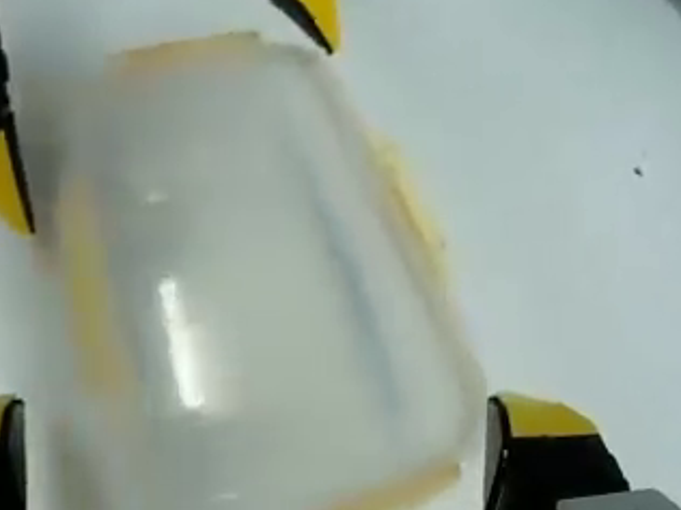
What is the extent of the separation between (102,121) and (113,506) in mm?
195

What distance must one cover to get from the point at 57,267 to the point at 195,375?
0.081 m

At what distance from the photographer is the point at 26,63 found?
213 millimetres

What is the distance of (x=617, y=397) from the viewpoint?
0.241 meters

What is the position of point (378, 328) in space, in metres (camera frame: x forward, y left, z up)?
(0.216, -0.018, -0.035)

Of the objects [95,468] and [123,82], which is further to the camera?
[123,82]

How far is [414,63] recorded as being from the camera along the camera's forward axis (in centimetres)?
30.1

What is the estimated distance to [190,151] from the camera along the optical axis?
8.77 inches

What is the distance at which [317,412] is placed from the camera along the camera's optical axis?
0.633ft

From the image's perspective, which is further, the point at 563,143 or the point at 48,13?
the point at 563,143

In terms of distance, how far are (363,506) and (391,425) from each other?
0.131ft

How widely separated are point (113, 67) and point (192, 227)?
119 millimetres

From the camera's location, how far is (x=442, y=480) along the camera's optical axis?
0.641 ft

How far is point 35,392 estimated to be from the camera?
15.7cm

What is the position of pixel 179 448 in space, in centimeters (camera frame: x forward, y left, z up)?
(17.0, 6.2, -8.3)

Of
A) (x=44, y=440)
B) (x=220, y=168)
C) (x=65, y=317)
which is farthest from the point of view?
(x=220, y=168)

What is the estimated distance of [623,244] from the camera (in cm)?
29.4

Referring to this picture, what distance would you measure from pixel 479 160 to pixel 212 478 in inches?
9.22

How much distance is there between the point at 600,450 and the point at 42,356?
20.1 cm

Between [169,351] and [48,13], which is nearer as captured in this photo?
[169,351]

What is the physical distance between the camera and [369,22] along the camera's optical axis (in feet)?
1.012

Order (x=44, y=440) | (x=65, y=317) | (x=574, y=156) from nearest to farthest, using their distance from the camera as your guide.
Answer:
(x=44, y=440)
(x=65, y=317)
(x=574, y=156)

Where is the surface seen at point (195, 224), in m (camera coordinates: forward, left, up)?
(0.209, 0.069, 0.014)
